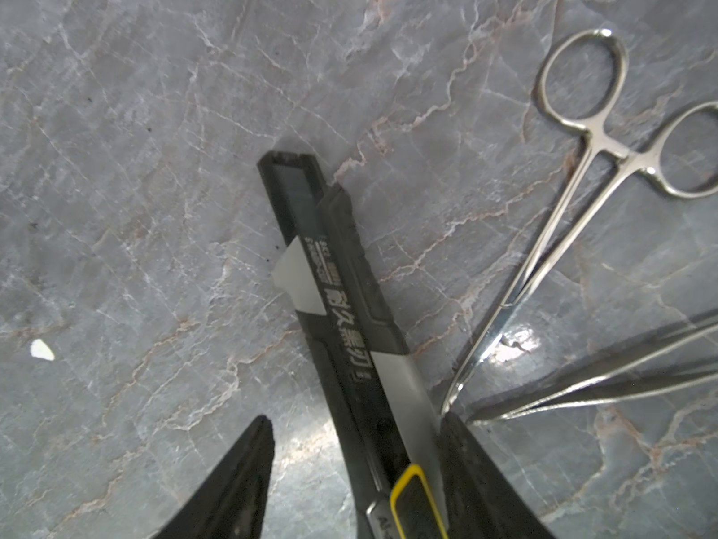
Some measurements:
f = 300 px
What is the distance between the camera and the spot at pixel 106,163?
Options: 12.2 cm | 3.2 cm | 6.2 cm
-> 12.2 cm
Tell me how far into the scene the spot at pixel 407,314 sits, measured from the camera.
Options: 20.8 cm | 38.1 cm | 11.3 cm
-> 11.3 cm
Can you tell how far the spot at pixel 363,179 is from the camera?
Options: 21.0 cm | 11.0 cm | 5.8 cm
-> 11.0 cm
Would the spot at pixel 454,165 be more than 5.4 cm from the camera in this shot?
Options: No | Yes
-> Yes
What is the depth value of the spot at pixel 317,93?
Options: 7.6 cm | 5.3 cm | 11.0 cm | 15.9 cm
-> 11.0 cm
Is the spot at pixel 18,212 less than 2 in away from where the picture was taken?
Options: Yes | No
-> No
